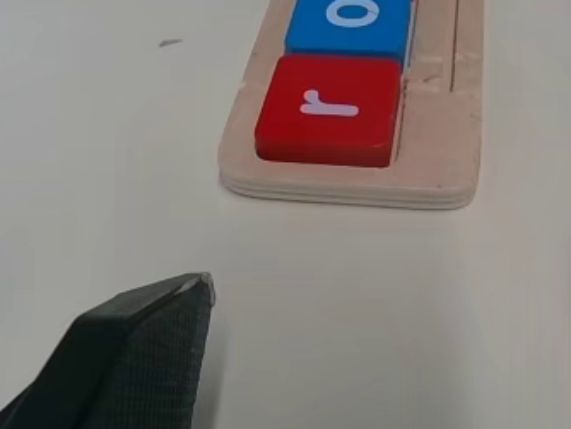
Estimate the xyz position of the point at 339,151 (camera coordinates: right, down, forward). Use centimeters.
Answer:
(1.2, -1.4, 15.2)

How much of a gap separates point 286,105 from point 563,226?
0.07 meters

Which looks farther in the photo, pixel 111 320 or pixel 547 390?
pixel 547 390

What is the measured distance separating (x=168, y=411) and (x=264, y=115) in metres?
0.09

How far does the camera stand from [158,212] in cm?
16.1

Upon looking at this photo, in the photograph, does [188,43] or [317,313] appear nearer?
[317,313]

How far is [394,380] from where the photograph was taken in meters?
0.12

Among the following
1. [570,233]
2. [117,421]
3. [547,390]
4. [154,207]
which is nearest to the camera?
[117,421]

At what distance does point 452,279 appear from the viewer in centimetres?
13.7

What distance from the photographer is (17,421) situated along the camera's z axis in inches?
2.74

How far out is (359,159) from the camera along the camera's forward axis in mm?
151

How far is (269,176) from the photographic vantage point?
155 millimetres

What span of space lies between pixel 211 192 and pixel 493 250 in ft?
0.22

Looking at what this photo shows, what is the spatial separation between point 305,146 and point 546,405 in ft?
0.25

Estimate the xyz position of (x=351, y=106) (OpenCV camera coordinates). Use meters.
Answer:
(0.016, -0.025, 0.158)

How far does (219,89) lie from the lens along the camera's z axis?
18.6 centimetres

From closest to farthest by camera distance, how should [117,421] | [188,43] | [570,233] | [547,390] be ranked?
1. [117,421]
2. [547,390]
3. [570,233]
4. [188,43]

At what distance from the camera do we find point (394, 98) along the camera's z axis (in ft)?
0.52

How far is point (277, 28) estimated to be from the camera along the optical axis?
0.622 feet

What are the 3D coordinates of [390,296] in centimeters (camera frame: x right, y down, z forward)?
(2.2, 1.7, 13.7)

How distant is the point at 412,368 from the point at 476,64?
3.36 inches

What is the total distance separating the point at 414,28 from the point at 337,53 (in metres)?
0.03

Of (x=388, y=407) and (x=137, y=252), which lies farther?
(x=137, y=252)
